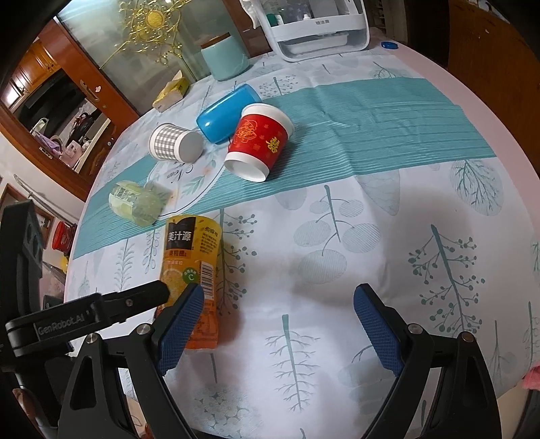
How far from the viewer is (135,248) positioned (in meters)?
0.34

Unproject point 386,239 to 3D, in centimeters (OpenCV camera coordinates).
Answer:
(12.2, 0.8, 21.4)

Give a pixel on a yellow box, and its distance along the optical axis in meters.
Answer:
(172, 91), 0.565 meters

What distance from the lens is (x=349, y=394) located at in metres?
0.16

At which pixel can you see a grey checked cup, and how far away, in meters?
[171,140], 0.327 meters

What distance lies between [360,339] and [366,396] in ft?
0.22

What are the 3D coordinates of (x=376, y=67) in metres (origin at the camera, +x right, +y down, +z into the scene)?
(0.252, -0.426, 0.364)

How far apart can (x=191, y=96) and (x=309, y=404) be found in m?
0.87

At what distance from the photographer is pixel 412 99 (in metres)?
0.29

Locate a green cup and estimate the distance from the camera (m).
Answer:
[138,200], 0.299 m

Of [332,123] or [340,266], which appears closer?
[340,266]

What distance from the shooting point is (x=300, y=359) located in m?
0.19

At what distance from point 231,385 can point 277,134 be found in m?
0.33

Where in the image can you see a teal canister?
[224, 57]

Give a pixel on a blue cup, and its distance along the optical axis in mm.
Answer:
[224,112], 324 mm

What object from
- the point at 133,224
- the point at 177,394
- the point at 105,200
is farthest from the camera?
the point at 105,200

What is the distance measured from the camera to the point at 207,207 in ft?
1.03

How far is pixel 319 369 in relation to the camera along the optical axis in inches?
7.08

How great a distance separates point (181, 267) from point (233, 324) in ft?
0.30

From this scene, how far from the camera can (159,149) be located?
1.128 ft

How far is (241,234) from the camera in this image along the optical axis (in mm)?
274

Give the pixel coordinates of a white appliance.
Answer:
[317,24]

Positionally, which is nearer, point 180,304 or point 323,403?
point 180,304
